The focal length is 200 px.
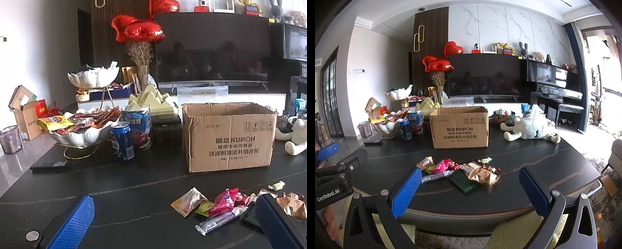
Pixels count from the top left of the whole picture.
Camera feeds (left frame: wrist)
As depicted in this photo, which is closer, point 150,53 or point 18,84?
point 150,53

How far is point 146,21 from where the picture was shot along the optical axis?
1535 mm

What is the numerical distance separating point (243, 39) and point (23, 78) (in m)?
2.70

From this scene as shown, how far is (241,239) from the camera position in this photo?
27.1cm

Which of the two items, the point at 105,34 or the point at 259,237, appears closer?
the point at 259,237

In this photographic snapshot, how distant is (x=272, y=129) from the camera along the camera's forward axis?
42.5 centimetres

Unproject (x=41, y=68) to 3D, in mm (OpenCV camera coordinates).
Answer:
(-1738, -882, 2576)

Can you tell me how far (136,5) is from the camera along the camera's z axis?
68.15 inches

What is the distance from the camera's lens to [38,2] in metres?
2.20

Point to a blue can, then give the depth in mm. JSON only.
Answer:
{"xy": [121, 140], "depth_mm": 552}

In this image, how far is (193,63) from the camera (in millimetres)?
1807

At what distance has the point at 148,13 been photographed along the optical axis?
1.69m

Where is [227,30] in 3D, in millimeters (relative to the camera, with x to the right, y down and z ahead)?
(683, -927, 1644)

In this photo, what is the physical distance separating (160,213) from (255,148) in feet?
0.93

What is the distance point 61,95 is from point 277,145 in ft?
11.10

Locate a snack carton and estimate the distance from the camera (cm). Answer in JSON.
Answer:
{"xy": [138, 128], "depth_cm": 61.6}

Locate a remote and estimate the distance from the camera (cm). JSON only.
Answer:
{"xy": [49, 166], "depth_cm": 56.5}

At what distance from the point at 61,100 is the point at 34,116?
3.553 ft

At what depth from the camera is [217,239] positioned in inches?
11.08

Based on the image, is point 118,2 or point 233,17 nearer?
point 233,17
